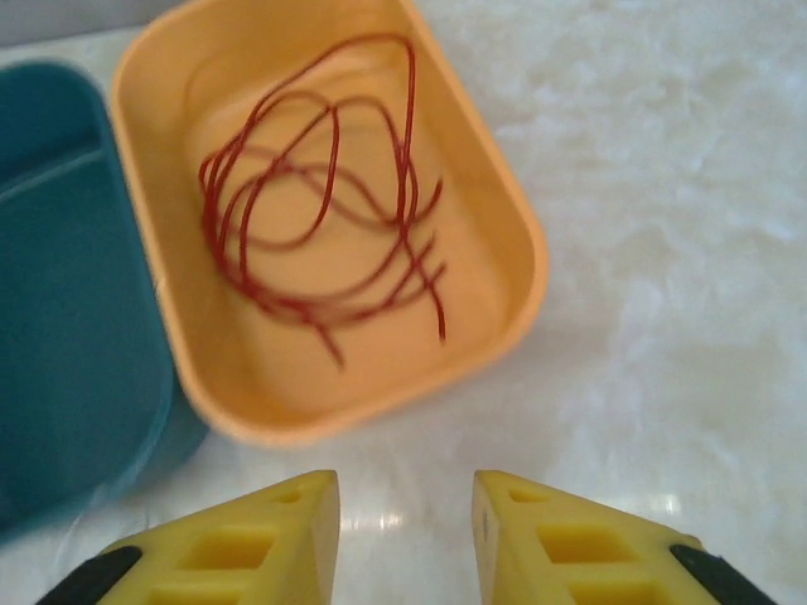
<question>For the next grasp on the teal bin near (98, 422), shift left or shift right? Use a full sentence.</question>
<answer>Relative to my fingers, the teal bin is on my left.</answer>
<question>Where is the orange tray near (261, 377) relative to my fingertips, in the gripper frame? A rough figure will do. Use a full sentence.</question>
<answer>In gripper coordinates, the offset from the fingertips to the orange tray near (261, 377) is 8 cm to the left, 8 cm down and 15 cm forward.</answer>
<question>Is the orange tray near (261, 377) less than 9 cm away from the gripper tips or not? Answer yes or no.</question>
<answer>no</answer>
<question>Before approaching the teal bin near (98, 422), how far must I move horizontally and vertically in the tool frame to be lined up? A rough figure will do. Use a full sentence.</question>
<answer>The sideways and vertical offset from the gripper's axis to the teal bin near (98, 422) is 17 cm to the left and 10 cm down.</answer>
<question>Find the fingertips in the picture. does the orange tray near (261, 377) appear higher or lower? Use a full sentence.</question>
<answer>In the picture, the orange tray near (261, 377) appears higher than the fingertips.</answer>
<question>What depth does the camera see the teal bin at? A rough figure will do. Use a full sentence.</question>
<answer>From where the picture was taken, the teal bin is about 27 cm away.</answer>
